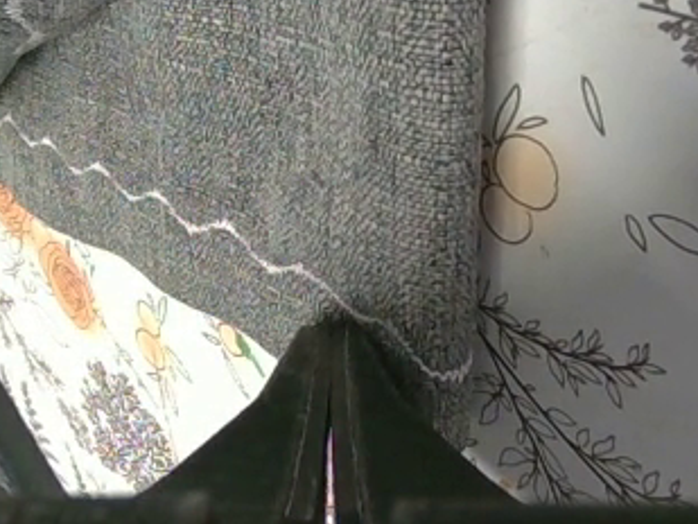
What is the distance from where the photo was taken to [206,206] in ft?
0.536

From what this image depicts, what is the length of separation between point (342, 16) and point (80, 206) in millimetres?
108

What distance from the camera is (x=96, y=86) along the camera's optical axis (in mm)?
177

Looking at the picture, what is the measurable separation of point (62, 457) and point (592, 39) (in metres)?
0.273

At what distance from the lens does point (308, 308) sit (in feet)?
0.491

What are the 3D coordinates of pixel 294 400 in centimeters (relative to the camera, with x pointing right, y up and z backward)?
(-0.6, -1.6, -10.7)

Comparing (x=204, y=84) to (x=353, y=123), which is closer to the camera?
(x=353, y=123)

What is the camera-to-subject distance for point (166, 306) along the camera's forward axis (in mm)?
206

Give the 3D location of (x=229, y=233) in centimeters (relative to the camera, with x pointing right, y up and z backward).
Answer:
(-2.2, 0.5, -16.1)

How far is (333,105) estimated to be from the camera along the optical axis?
0.417 ft

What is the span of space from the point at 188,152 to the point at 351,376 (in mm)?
64

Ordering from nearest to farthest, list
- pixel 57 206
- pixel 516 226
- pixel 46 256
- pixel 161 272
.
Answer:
pixel 516 226
pixel 161 272
pixel 57 206
pixel 46 256

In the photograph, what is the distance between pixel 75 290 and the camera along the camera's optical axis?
0.246 metres

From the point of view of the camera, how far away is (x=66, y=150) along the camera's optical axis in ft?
0.649

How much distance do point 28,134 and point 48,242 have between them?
45 mm

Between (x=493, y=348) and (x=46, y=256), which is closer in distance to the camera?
(x=493, y=348)

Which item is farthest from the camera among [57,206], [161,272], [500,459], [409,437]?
[57,206]

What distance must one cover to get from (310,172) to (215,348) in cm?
7.1

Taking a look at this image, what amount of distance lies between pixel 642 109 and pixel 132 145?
4.31 inches

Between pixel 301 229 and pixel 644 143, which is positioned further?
pixel 301 229

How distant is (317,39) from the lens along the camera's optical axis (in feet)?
0.408

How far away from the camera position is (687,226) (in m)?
0.098

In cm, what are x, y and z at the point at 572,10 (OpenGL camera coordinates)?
(2.5, 2.8, -9.8)
